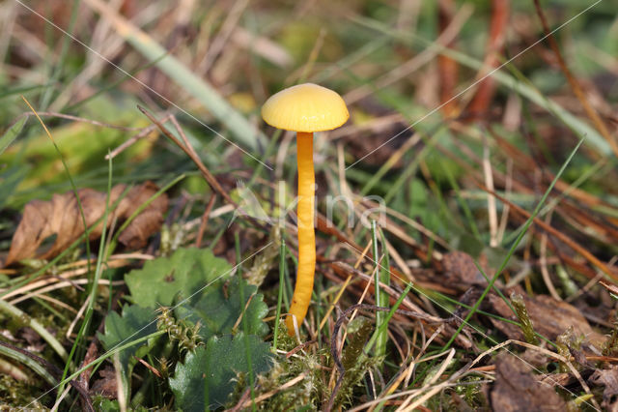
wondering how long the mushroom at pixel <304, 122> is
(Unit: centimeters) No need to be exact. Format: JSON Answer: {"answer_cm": 5}
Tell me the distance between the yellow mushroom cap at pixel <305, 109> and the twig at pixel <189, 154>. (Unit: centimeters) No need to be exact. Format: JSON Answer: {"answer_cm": 5}
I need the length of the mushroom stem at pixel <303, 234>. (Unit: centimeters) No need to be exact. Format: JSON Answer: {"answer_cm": 4}
